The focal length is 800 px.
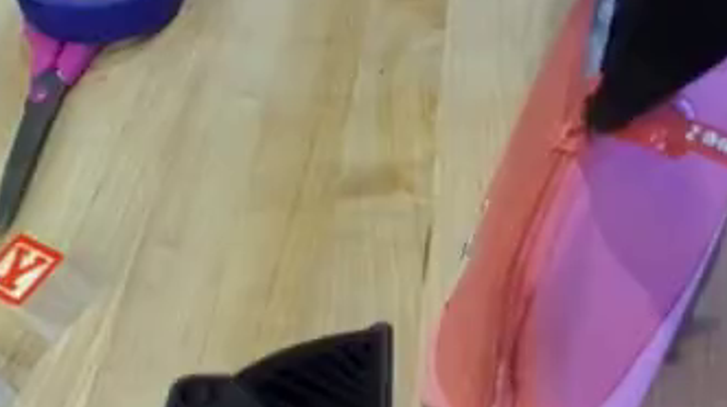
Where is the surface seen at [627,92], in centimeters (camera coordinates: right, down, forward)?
(6.7, -2.8, 20.3)

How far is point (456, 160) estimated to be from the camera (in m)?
0.388

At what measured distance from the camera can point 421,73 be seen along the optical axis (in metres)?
0.431

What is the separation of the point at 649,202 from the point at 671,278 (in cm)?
3.5

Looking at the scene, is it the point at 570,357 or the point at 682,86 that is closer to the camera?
the point at 682,86

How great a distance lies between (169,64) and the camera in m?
0.470

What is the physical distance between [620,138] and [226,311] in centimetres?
19.0

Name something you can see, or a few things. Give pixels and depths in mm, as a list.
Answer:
- bag [594, 292]: 255 mm

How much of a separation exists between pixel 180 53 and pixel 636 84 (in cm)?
32.9

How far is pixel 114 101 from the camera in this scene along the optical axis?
457 mm

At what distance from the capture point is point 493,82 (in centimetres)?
41.8

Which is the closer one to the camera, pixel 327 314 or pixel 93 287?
pixel 327 314

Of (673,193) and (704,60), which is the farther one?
(673,193)

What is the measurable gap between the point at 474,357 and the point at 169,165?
0.217m

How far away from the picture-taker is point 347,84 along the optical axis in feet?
1.427

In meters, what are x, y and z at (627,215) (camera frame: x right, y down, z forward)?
(0.086, 0.004, 0.257)

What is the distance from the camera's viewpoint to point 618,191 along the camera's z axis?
251 millimetres

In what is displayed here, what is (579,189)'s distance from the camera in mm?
238
